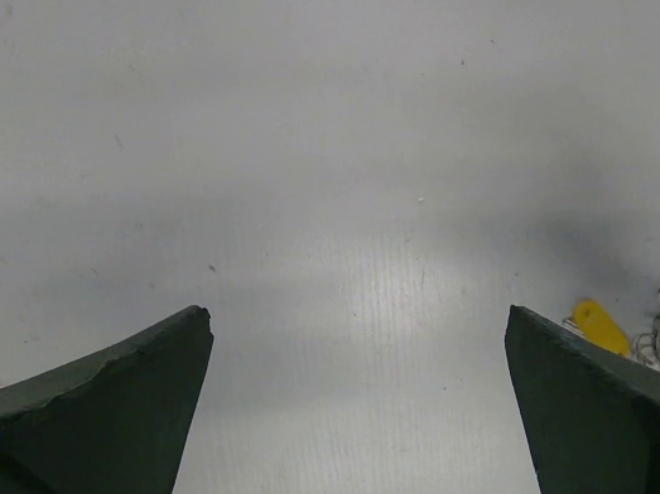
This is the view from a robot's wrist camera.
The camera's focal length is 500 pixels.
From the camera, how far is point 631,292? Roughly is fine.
13 inches, roughly.
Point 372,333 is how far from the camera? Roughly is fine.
Roughly 12 inches.
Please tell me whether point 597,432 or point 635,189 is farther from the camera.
It would be point 635,189.
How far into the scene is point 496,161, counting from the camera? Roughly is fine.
About 13 inches from the camera.
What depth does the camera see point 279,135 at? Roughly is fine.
Point 279,135 sits about 12 inches away.
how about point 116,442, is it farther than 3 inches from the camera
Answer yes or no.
Yes
